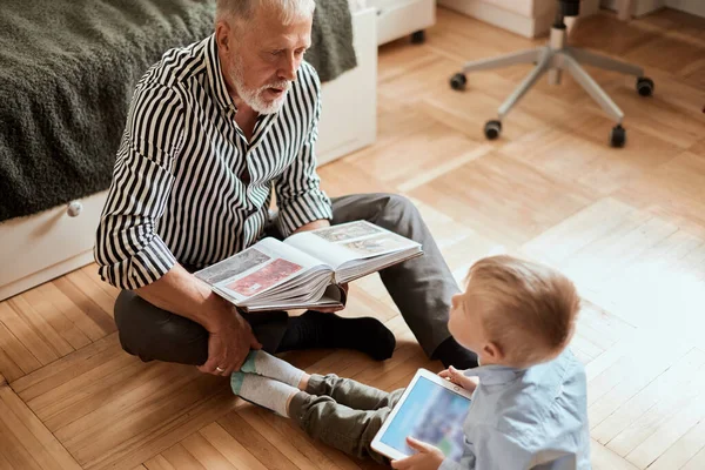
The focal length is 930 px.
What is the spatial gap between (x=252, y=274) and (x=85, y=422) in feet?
1.48

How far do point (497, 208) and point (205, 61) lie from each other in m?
1.01

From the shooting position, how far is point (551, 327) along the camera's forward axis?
1.32 meters

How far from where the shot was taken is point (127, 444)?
5.80ft

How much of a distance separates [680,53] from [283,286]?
6.81 feet

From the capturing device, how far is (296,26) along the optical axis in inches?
64.9

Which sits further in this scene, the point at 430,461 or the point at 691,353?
the point at 691,353

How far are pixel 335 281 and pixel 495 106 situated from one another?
137cm

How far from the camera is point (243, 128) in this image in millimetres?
1844

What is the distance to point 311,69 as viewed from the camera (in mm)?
1914

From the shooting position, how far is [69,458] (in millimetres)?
1737

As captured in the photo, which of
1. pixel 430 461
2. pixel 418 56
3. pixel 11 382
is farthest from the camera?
pixel 418 56

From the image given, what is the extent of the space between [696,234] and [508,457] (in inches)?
46.5

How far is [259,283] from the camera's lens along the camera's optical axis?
5.61ft

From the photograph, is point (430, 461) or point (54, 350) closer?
point (430, 461)

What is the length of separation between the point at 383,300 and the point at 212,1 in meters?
0.85

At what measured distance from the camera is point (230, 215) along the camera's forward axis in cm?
186

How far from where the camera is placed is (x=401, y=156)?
8.82ft

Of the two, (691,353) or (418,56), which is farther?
(418,56)

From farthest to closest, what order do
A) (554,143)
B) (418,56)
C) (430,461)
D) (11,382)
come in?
(418,56) → (554,143) → (11,382) → (430,461)

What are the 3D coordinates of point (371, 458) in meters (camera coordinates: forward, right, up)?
(1.70, 0.04, -0.41)

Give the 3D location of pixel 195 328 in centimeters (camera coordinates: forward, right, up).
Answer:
(176, -30, -18)

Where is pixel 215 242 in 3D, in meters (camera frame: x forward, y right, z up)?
(1.89, -0.28, -0.02)
